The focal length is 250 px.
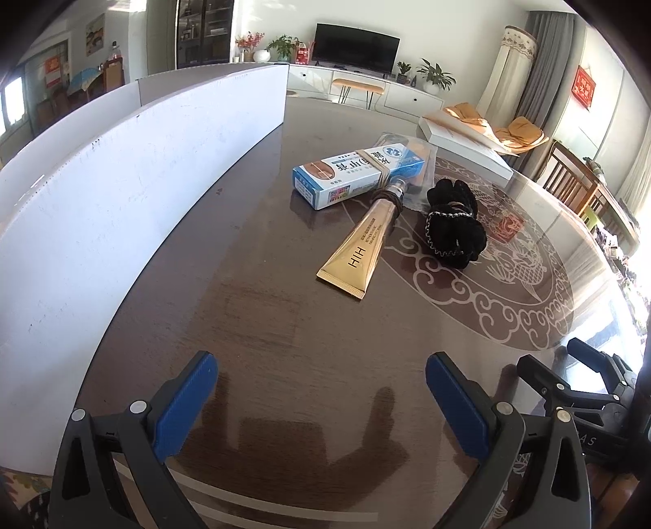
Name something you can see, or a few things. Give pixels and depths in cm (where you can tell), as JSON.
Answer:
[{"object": "flat white box", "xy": [468, 148], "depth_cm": 38.9}, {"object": "table", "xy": [252, 325], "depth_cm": 14.7}, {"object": "tall white board", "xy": [122, 183], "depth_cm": 10.8}, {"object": "gold tube", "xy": [358, 254], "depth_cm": 17.9}, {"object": "blue-and-white carton", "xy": [350, 173], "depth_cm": 21.3}, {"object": "flat clear-wrapped packet", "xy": [411, 140]}]

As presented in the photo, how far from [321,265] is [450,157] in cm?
38.9

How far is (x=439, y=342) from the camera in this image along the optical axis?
0.157 metres

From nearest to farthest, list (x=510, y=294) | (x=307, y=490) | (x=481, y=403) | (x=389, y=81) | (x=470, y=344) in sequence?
(x=481, y=403) → (x=307, y=490) → (x=470, y=344) → (x=510, y=294) → (x=389, y=81)

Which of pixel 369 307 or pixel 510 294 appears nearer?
pixel 369 307

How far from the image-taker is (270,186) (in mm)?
232

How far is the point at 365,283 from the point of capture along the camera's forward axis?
0.564 feet

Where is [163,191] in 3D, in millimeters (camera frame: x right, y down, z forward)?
(-115, -69, 153)

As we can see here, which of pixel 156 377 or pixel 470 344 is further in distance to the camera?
pixel 470 344

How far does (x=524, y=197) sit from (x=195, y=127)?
568 millimetres

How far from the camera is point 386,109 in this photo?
217.3cm

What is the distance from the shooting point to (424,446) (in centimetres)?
11.5

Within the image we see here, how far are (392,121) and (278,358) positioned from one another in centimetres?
53.2

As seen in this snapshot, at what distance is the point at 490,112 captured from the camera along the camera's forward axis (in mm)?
1715

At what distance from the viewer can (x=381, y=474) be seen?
104 mm

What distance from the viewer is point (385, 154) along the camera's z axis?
0.238 metres

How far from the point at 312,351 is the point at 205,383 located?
0.065 meters

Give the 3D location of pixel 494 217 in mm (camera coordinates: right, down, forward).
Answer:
(243, -91, 277)
